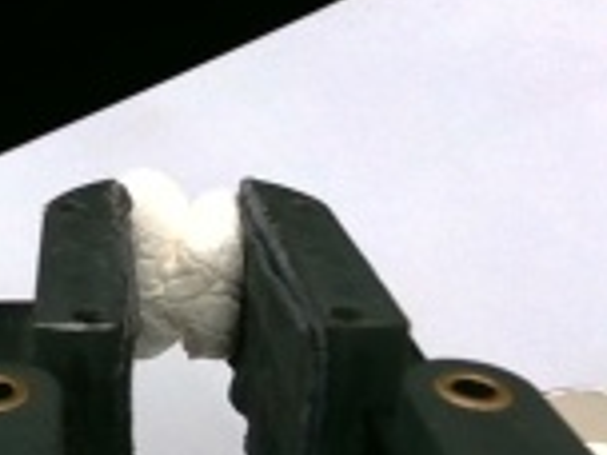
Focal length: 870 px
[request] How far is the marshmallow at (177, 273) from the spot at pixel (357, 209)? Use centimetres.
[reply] My estimate is 31.1 centimetres.
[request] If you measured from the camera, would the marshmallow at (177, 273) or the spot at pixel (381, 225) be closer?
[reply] It's the marshmallow at (177, 273).
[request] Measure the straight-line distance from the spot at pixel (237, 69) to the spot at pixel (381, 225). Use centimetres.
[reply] Straight line: 18.8 centimetres.
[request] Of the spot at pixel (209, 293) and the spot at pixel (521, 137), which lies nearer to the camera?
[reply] That's the spot at pixel (209, 293).
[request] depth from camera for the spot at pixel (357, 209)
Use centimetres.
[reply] Depth: 41.0 centimetres.
